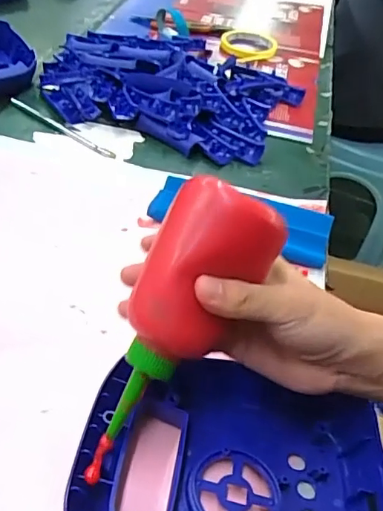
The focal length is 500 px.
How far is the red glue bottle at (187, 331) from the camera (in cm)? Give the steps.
Edges: (245, 194), (88, 484)
Physical span across the line of sight ≈ 18.6 cm
Span in the image = sqrt((245 - 88)^2 + (484 - 194)^2) = 330 px
Depth = focal length * physical span / span in the image = 500 * 18.6 / 330 = 28.2 cm
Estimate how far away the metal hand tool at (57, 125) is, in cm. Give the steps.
Edges: (10, 100), (115, 158)
Physical span across the line of sight ≈ 14.6 cm
Span in the image = sqrt((115 - 10)^2 + (158 - 100)^2) = 120 px
Depth = focal length * physical span / span in the image = 500 * 14.6 / 120 = 60.8 cm
